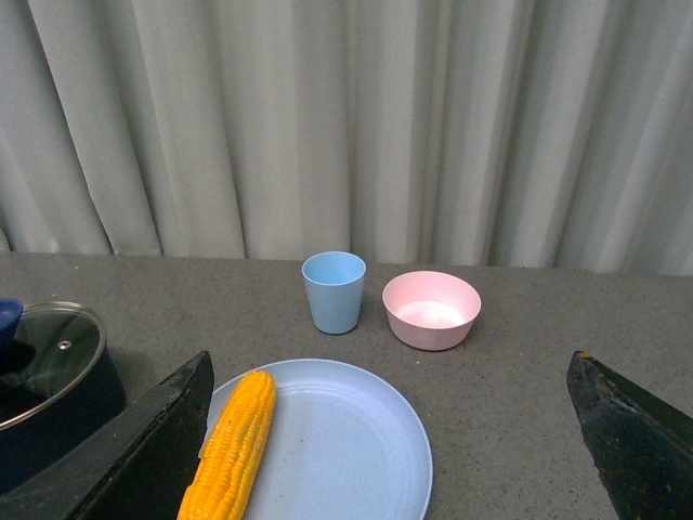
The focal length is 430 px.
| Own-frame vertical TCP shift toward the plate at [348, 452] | down |
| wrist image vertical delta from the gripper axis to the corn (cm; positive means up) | -22.4 |
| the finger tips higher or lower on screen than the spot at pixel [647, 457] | higher |
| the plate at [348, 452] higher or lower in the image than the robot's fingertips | lower |
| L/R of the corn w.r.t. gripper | left |
